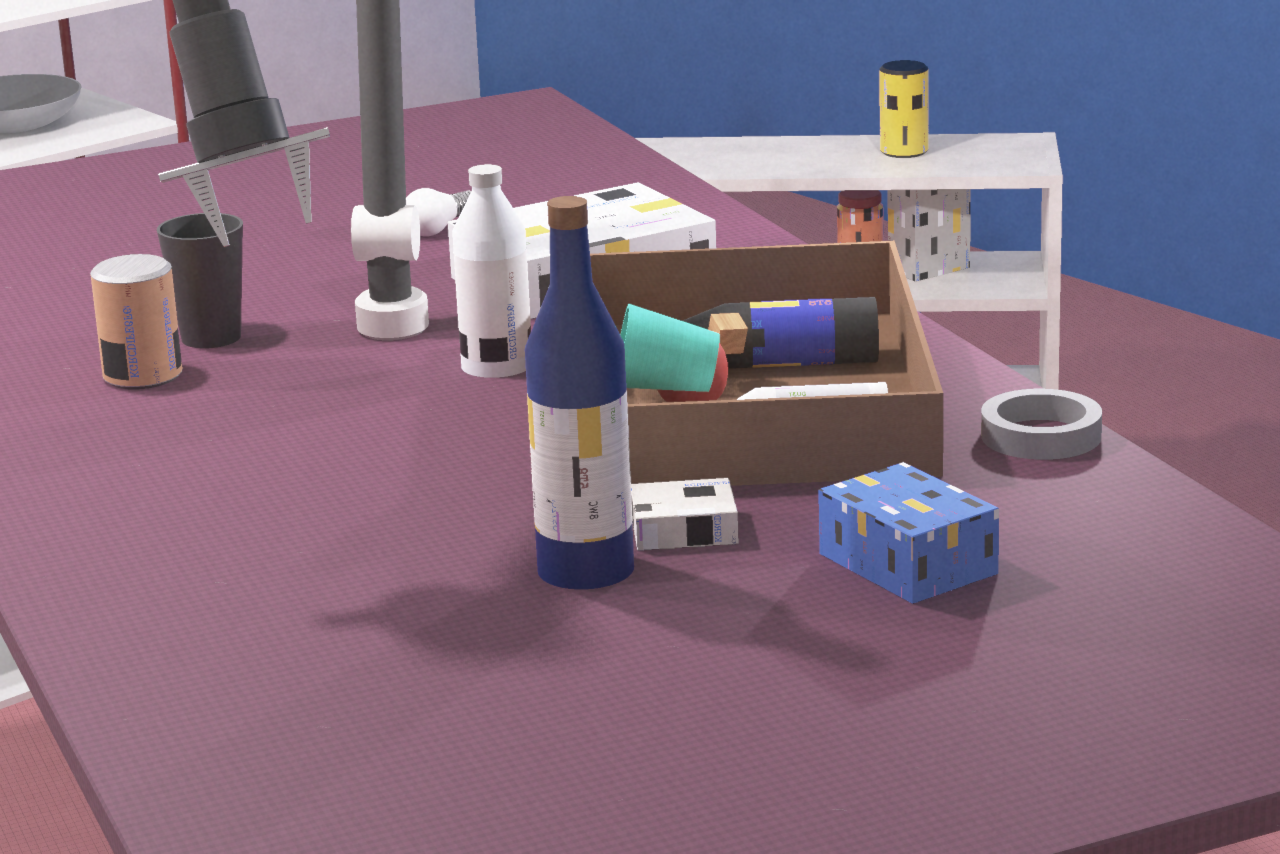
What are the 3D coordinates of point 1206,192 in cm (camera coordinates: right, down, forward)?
(104.2, -43.1, 515.5)

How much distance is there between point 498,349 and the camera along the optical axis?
258.4 cm

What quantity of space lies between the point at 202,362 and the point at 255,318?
124 mm

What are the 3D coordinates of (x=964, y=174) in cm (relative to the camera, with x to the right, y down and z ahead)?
(43.3, -33.7, 374.2)

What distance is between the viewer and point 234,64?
2137 mm

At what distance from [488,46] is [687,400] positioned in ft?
14.532

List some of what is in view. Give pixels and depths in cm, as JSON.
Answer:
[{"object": "box", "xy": [684, 514], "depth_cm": 221.7}, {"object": "bulb", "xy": [436, 208], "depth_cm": 296.4}]

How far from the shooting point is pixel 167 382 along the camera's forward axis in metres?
2.611

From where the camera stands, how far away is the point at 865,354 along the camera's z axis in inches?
100.72

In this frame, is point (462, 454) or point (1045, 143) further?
point (1045, 143)

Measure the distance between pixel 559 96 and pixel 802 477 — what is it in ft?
4.141

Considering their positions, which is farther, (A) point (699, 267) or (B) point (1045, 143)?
(B) point (1045, 143)

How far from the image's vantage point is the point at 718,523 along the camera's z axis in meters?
2.221

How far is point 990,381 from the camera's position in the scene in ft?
8.320

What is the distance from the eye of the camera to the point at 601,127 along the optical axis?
11.006ft

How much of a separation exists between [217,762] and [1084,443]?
0.828 metres

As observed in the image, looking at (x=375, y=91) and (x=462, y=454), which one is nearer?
(x=462, y=454)

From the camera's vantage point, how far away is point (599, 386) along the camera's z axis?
210.5 centimetres
